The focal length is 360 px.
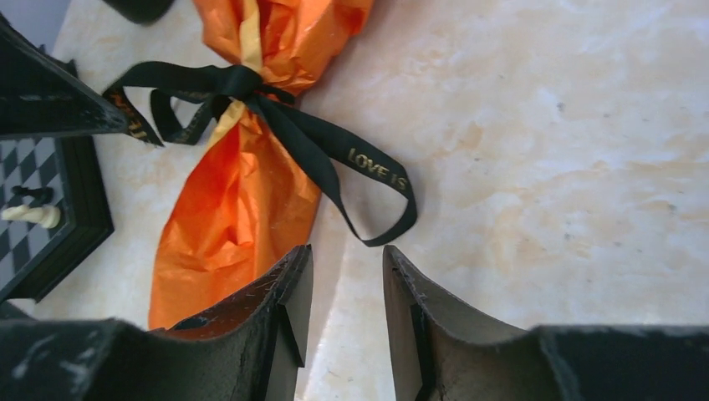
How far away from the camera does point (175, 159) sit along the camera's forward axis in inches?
15.09

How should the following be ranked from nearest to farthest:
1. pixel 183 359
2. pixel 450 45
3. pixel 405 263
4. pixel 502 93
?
pixel 183 359, pixel 405 263, pixel 502 93, pixel 450 45

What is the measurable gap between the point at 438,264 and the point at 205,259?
18.5 cm

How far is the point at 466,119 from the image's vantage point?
254mm

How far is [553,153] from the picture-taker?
0.738 feet

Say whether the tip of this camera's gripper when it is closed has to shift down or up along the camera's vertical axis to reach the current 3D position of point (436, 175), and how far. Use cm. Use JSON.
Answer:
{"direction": "up", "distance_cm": 4.0}

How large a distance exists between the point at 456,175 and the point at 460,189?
0.033 ft

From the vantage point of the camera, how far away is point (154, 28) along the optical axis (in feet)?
1.497

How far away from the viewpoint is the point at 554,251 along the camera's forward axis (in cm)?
21.4

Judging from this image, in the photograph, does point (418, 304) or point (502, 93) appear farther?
point (502, 93)

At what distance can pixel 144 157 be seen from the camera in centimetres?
40.8

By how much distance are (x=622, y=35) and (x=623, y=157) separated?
0.261 ft

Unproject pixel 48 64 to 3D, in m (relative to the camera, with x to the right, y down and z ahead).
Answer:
(-0.185, -0.083, 0.215)

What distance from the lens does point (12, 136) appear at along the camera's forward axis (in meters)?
0.211

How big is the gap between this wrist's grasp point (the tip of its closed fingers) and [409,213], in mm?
107

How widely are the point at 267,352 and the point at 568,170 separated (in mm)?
215

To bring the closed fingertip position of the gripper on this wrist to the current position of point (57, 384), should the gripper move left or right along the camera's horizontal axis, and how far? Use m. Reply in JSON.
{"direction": "left", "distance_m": 0.021}

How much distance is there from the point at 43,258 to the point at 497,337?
0.487 meters

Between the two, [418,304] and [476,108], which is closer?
[418,304]

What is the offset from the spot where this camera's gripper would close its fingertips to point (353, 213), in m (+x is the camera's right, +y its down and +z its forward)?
(0.003, -0.012, 0.129)

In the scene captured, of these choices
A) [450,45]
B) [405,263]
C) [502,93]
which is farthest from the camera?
[450,45]

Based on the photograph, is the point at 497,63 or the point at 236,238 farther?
the point at 236,238

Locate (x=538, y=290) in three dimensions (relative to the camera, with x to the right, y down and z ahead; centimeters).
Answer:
(10.9, 5.2, 21.3)

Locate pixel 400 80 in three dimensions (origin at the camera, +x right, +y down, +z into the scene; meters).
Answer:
(0.036, -0.096, 0.284)

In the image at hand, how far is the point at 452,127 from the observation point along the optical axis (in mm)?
257

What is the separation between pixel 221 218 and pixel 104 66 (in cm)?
36.0

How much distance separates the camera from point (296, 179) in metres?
0.275
